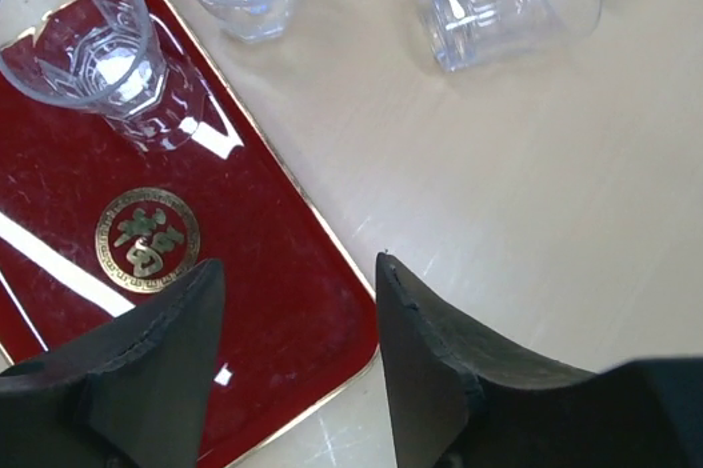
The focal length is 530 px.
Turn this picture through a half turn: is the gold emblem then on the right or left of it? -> Right.
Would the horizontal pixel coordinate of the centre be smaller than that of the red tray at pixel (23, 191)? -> No.
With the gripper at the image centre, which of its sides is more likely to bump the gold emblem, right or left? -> Left.
